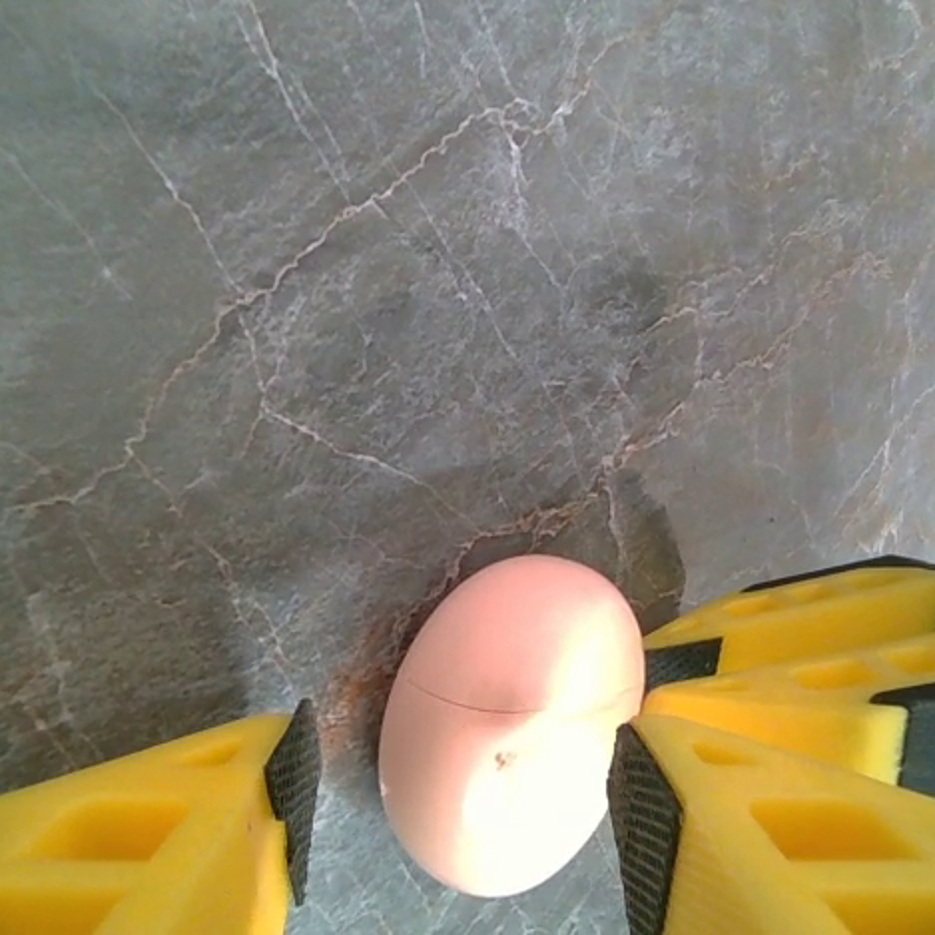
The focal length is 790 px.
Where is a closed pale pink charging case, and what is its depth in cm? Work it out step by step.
Pixel: (509, 720)
Opposite edges: (454, 890), (559, 559)
Size in the image = sqrt((559 - 454)^2 + (890 - 559)^2) = 347 px
True size ≈ 4.8 cm
Depth = focal length * true size / size in the image = 790 * 4.8 / 347 = 10.9 cm
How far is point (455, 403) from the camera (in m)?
0.116
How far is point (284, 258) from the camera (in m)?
0.094
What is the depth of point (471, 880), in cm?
10.5
